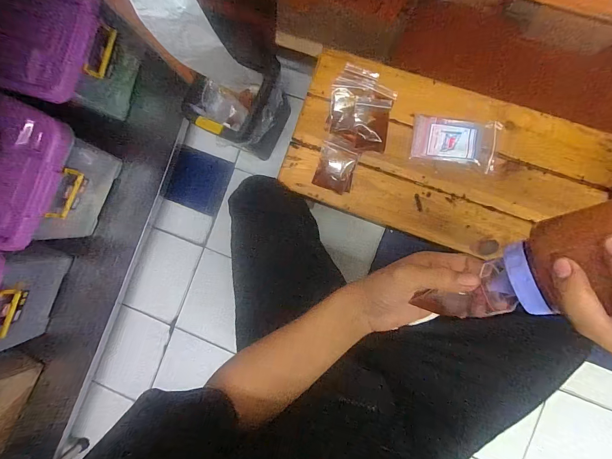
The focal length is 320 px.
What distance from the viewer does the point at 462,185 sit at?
599 millimetres

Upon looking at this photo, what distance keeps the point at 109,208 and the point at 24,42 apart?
0.494m

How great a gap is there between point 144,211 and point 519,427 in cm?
146.4

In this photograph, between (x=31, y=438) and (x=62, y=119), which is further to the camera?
(x=31, y=438)

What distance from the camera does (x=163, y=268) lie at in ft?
3.646

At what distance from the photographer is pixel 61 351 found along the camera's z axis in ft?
3.573

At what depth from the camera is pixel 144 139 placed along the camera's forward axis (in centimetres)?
109.6

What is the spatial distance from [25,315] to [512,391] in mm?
1226

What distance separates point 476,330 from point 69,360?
4.271 ft

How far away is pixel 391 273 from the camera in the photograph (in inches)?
11.97

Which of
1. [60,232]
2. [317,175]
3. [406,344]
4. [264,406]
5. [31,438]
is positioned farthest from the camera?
[31,438]

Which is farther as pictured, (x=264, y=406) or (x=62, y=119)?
(x=62, y=119)

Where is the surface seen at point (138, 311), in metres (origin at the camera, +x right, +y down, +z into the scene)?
(-0.577, 0.283, 1.097)

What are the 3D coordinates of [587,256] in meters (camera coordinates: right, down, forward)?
(0.189, 0.018, 0.214)

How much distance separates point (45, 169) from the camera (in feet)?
2.565

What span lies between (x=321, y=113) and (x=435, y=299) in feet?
1.441

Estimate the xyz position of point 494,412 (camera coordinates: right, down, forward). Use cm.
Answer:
(29.9, 29.0, 50.5)

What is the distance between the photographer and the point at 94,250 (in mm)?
1082

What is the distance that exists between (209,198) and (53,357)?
73.5 cm

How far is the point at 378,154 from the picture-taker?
61.3 centimetres

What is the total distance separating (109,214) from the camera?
108.3 cm

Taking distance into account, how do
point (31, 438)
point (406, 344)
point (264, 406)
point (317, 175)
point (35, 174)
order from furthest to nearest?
point (31, 438)
point (35, 174)
point (317, 175)
point (406, 344)
point (264, 406)

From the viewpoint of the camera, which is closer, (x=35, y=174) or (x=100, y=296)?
(x=35, y=174)
